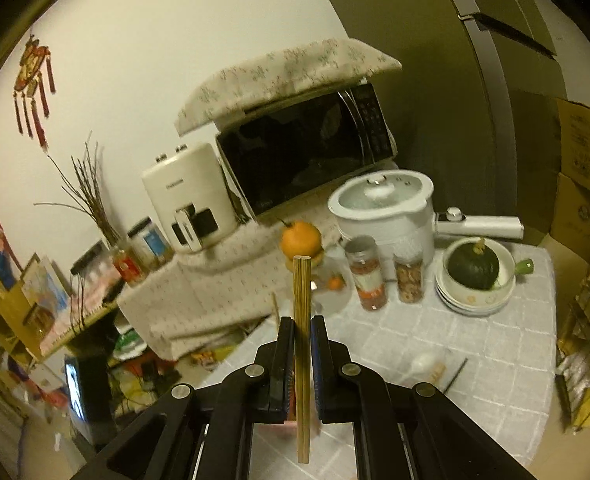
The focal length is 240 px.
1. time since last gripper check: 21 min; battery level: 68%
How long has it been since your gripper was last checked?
It has been 21 minutes since my gripper was last checked.
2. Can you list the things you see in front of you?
I see a microwave, a white air fryer, a white pot with a glass lid, jars, a stack of bowls, an orange fruit or gourd, a dark green squash, a fridge and some dry twigs.
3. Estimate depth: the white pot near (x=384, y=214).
Roughly 40.1 cm
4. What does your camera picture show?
It shows a tilted view of a cluttered home kitchen area, with a cloth-covered table of cookware and food, appliances behind it, and black gripper jaws in the foreground.
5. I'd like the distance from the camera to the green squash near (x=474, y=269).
Roughly 31.3 cm
